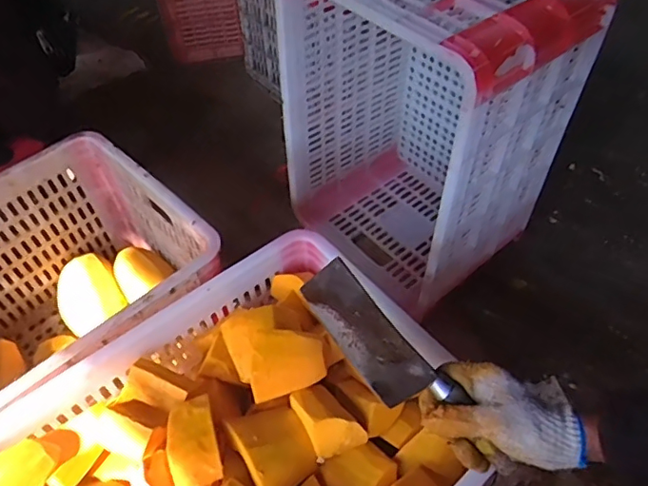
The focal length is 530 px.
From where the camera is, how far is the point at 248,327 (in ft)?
2.075

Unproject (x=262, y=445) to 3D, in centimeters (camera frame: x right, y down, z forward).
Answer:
(-6.1, 20.2, 54.1)

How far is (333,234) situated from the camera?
1.028 metres

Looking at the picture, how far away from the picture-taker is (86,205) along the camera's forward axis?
89.5 centimetres

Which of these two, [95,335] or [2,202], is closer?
[95,335]

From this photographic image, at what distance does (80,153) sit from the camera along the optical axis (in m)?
0.826

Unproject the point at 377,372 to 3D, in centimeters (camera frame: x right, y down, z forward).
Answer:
(5.3, 12.7, 52.6)

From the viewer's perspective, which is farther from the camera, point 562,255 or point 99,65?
point 99,65

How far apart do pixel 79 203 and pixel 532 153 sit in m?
0.728

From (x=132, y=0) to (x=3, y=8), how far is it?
88.7cm

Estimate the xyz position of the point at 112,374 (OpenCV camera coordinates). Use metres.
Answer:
(-0.239, 0.148, 0.612)

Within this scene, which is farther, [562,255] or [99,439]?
[562,255]

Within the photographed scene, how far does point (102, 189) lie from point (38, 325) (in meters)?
0.264

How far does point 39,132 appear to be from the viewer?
873 millimetres

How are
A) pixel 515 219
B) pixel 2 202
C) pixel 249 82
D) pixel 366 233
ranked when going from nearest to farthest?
pixel 2 202
pixel 515 219
pixel 366 233
pixel 249 82

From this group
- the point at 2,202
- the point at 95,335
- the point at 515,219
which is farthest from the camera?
the point at 515,219

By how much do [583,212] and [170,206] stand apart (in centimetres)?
79.2

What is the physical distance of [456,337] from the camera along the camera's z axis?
0.904m

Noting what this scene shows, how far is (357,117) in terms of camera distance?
100.3 cm

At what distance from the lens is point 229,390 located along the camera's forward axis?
62.1cm

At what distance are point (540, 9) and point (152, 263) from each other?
2.237 feet

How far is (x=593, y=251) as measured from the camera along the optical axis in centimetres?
99.8

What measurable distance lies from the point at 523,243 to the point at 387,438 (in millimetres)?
559
